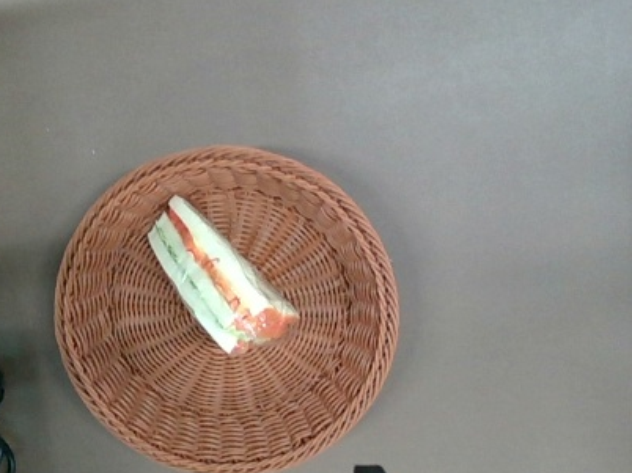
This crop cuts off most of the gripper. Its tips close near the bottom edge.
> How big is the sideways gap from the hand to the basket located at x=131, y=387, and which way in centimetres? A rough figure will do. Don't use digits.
Left eleven centimetres
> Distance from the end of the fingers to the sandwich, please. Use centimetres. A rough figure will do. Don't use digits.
Thirty centimetres
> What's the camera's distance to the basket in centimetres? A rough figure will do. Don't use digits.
Fifty-seven centimetres
